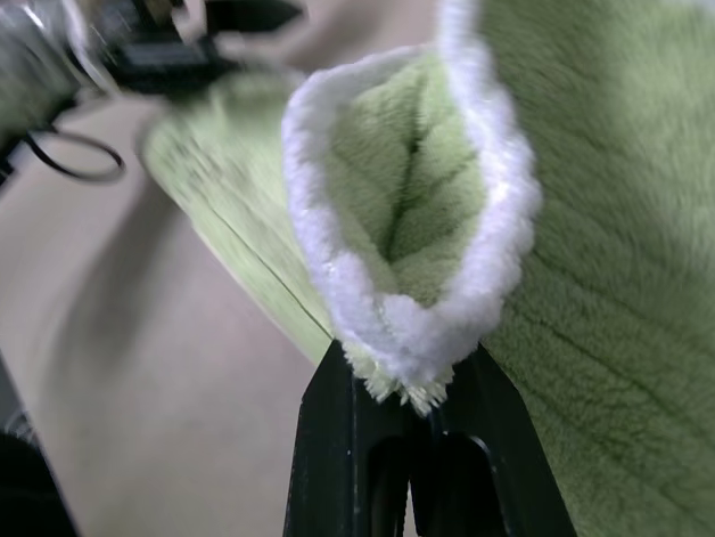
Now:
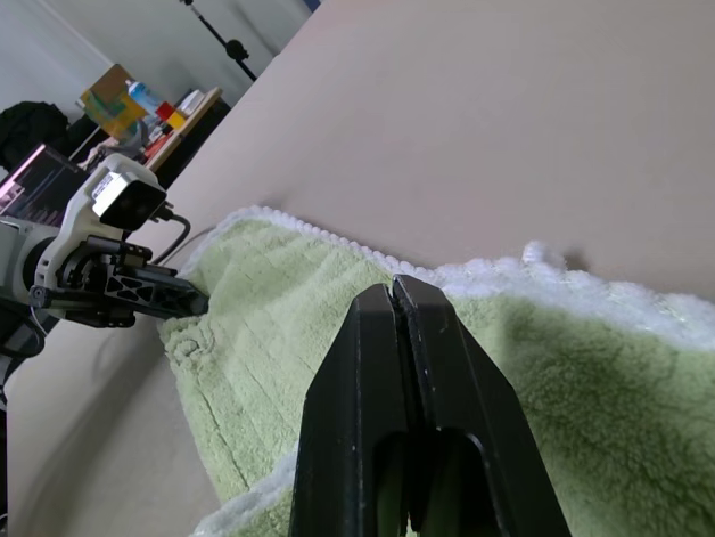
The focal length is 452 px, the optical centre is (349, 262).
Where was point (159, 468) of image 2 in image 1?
[175, 287]
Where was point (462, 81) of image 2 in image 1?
out of view
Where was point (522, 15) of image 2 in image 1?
out of view
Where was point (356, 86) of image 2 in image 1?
out of view
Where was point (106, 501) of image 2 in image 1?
[120, 319]
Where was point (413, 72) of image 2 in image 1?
out of view
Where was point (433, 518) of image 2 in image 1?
on the gripper
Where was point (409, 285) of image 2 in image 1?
on the gripper
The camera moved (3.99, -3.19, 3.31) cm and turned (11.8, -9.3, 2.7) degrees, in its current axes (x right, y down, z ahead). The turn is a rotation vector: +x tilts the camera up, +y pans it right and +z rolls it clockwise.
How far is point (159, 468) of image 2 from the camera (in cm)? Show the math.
In image 1: (175, 287)
Lens distortion: small
Corrected for the turn = (175, 287) rotated by (-11.8, 9.3, -2.7) degrees = (254, 386)
Shift in x = 254 - 159 = 95 px
Pixels from centre = 254 - 349 = -95 px
Depth = (focal length * move right - pixels from centre * move ahead) / shift = (452 * 3.99 - (-95) * 3.31) / 95 = (1803.48 - (-314.45)) / 95 = 2117.93 / 95 = 22.3 cm
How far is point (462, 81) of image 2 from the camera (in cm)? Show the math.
In image 1: out of view, so can't triangulate
Depth: about 25.7 cm
